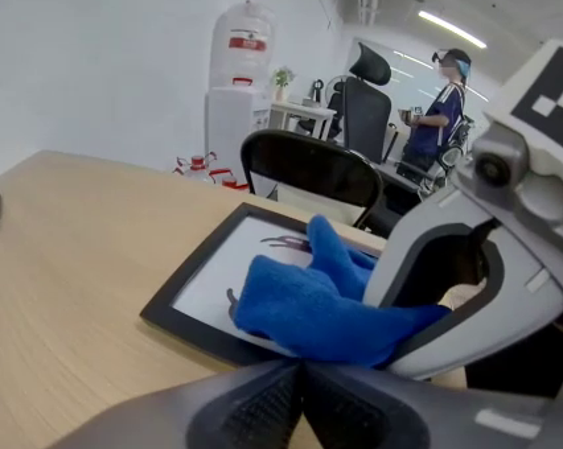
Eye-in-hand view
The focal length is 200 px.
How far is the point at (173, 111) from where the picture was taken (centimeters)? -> ~88.7 cm.
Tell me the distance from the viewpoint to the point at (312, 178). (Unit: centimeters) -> ~57.3 cm.
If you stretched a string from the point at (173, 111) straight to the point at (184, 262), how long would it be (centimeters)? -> ~104.5 cm.
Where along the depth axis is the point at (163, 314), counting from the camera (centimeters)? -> ~11.1 cm.
